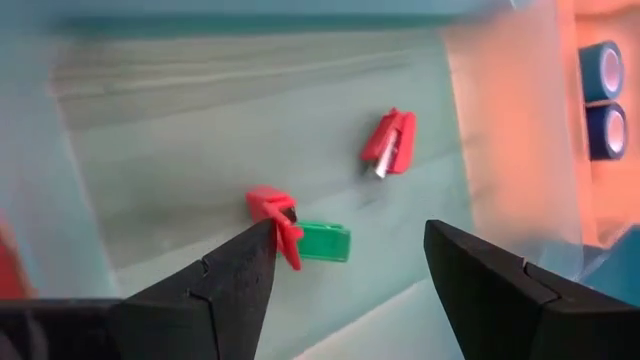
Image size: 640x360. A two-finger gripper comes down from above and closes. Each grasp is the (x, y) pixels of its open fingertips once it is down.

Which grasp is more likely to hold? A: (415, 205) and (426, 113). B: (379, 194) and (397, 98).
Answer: B

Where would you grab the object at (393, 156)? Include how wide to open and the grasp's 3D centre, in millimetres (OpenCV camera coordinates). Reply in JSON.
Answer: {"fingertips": [[364, 121], [409, 168]], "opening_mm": 47, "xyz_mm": [41, -23, 204]}

